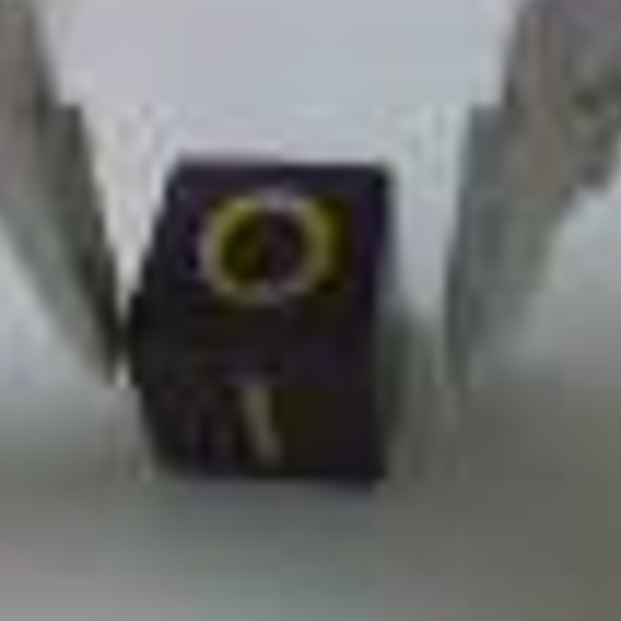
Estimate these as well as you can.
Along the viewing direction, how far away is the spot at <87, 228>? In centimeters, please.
18.3
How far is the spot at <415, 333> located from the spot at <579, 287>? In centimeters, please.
3.0
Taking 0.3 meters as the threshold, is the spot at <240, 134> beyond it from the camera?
nope
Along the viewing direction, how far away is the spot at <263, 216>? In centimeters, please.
18.3
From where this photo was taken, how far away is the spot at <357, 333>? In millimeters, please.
167
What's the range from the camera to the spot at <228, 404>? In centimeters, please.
18.1
